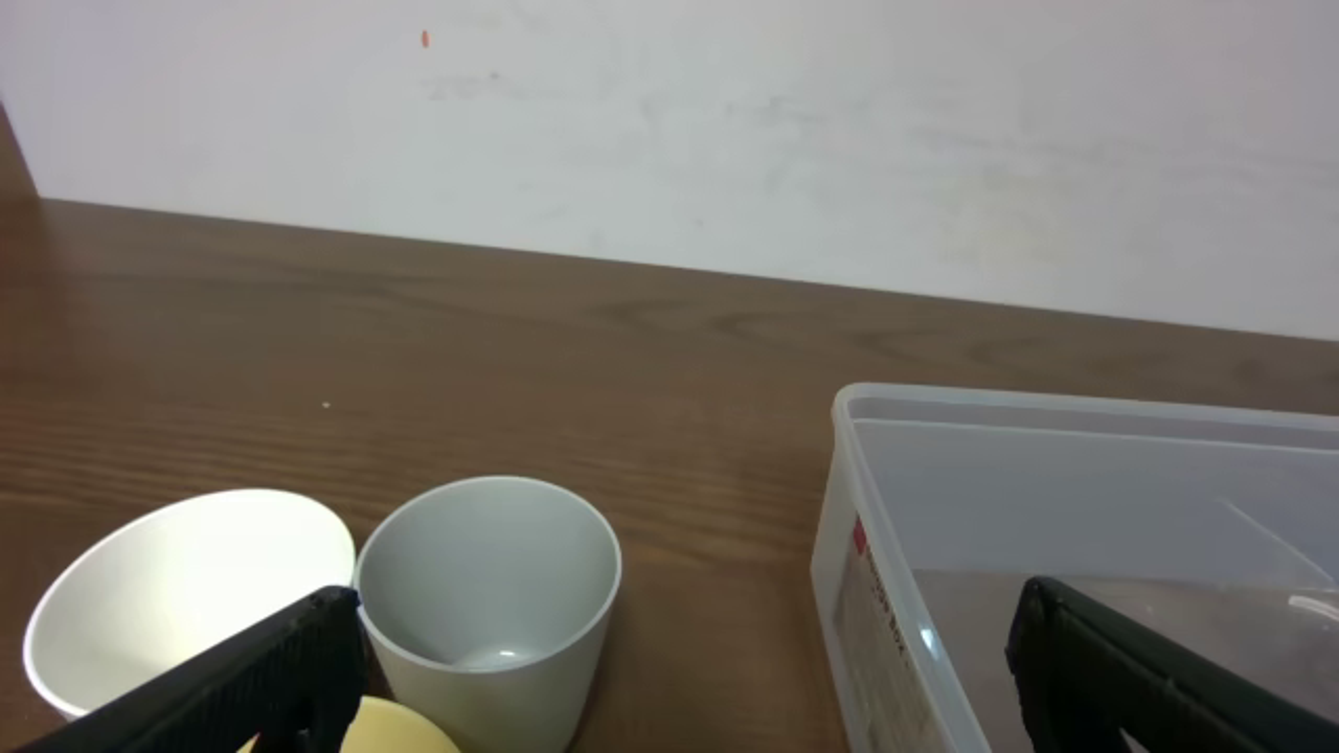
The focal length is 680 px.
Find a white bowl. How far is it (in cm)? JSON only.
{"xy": [224, 555], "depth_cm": 21.8}
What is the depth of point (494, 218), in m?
0.580
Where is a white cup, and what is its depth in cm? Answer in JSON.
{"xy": [490, 563], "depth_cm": 24.7}
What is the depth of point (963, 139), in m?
0.538
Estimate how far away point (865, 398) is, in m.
0.302
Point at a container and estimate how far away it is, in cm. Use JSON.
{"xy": [1164, 503], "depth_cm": 33.6}
